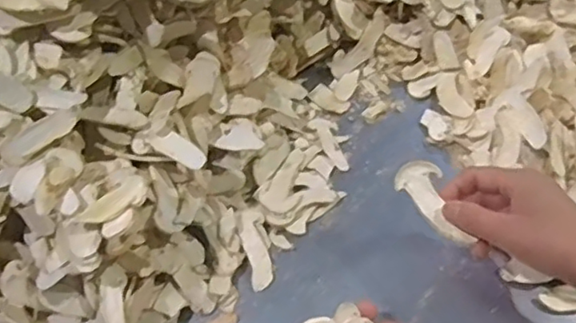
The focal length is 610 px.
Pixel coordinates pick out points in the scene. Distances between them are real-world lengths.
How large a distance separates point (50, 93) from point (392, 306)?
1.089 feet

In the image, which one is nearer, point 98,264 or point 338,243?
point 98,264

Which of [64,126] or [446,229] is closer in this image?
[64,126]

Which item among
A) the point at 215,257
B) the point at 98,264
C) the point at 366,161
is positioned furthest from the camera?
the point at 366,161

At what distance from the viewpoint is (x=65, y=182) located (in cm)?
43.8

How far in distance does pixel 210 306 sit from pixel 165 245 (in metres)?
0.07

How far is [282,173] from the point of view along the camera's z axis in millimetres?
591

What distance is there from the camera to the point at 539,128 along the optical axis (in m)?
0.56

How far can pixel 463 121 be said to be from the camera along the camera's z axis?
600mm

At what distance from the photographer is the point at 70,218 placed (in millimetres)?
431

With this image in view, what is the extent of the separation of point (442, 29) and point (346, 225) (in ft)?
0.79

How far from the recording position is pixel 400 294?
1.762 ft

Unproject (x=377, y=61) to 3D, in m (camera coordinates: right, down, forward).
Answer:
(0.099, -0.111, 0.670)

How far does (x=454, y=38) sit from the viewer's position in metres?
0.64

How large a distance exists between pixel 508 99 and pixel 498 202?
152mm

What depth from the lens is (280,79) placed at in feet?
2.07

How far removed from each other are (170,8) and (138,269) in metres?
0.22

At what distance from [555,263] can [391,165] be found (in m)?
0.21

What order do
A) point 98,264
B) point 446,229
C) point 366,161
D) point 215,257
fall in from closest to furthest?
point 98,264, point 446,229, point 215,257, point 366,161

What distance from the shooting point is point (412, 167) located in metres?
0.50

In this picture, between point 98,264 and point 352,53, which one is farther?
point 352,53

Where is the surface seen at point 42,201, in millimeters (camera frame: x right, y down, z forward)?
(-173, 28, 427)

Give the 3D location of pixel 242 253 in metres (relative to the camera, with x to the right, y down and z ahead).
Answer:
(-0.041, 0.084, 0.553)
